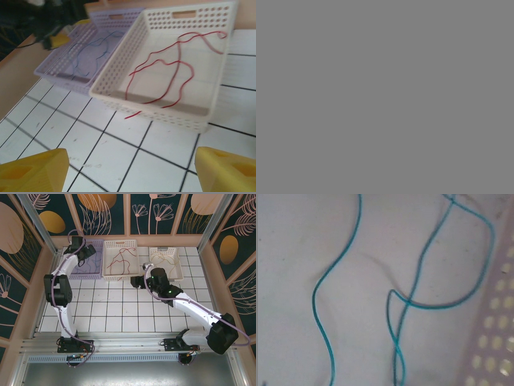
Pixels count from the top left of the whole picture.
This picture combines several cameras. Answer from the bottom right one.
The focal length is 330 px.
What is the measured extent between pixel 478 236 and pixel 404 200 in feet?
0.221

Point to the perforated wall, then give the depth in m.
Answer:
(509,302), 0.219 m

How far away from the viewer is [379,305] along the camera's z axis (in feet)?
0.764

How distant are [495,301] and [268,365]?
15.6 cm

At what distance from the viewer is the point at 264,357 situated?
0.210m

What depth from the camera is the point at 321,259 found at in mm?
225

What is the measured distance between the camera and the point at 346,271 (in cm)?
22.9

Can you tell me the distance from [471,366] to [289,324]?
12.2cm

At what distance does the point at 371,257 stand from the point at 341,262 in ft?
0.070

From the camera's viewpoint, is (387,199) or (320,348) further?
(387,199)

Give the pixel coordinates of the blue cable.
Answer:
(407, 301)

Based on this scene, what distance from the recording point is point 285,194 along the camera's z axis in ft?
0.730

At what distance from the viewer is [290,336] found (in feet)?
0.706

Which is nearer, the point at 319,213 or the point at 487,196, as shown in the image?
the point at 319,213

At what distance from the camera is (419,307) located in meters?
0.239

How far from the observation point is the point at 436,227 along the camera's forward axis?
0.824ft

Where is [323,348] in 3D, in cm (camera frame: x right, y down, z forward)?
(-4.0, 3.7, 22.0)

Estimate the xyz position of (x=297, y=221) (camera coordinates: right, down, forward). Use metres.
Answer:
(-0.060, -0.047, 0.223)
